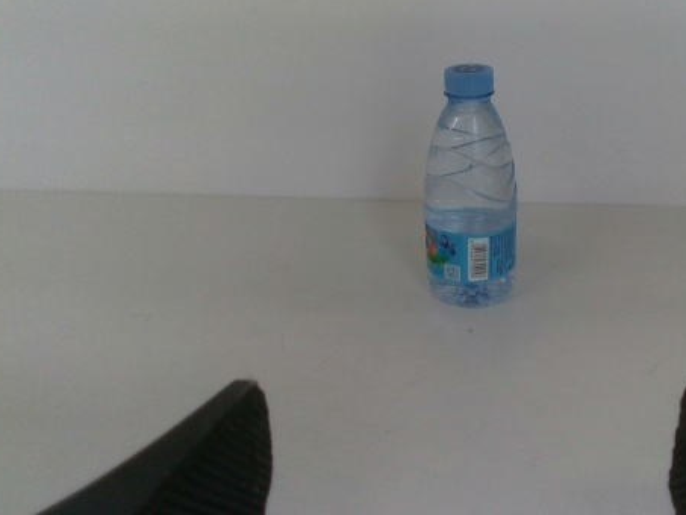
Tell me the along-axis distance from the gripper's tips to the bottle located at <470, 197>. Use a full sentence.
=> The forward offset of the bottle located at <470, 197> from the gripper's fingertips along the gripper's pointing direction is 33.8 cm.
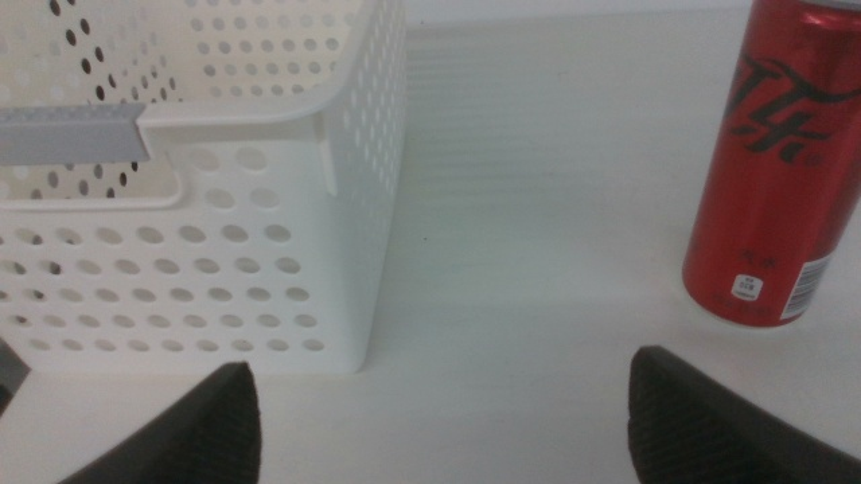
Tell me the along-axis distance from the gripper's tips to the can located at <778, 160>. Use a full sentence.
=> The forward offset of the can located at <778, 160> from the gripper's fingertips along the gripper's pointing direction is 11.5 cm.
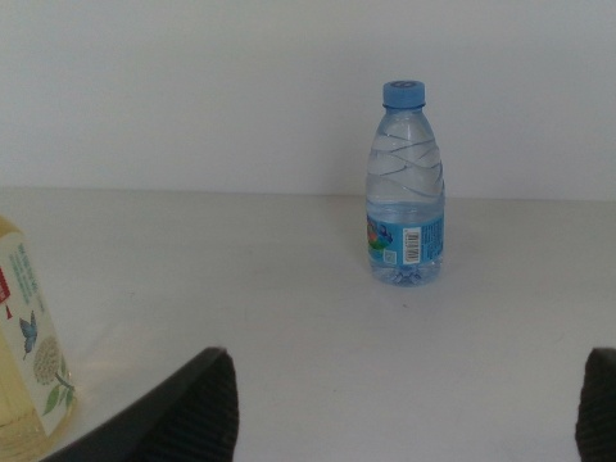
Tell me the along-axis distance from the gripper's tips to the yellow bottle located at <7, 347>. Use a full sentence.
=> The forward offset of the yellow bottle located at <7, 347> from the gripper's fingertips along the gripper's pointing direction is 16.1 cm.
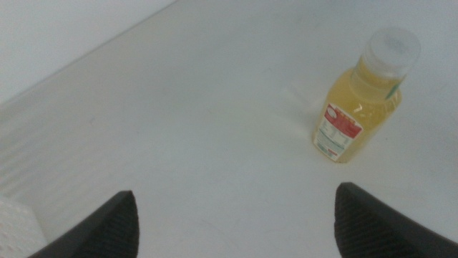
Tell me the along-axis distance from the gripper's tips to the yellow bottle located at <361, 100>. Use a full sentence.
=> The forward offset of the yellow bottle located at <361, 100> from the gripper's fingertips along the gripper's pointing direction is 18.3 cm.
